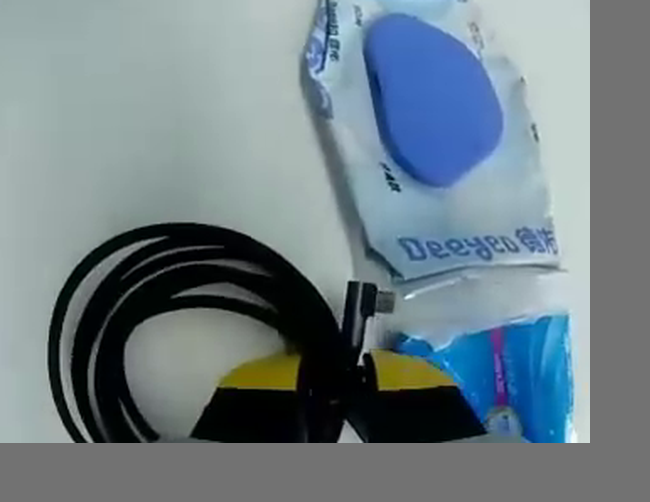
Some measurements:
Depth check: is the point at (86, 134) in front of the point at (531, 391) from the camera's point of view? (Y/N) N
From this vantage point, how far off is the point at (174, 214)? 14.0 cm
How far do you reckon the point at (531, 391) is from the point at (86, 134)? 21.6 cm
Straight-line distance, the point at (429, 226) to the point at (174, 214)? 10.5 cm
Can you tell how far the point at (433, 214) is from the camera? 14.6 cm
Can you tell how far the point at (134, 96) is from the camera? 15.6 cm
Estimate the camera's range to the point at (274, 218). 14.5 cm
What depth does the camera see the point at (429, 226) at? 14.2 cm
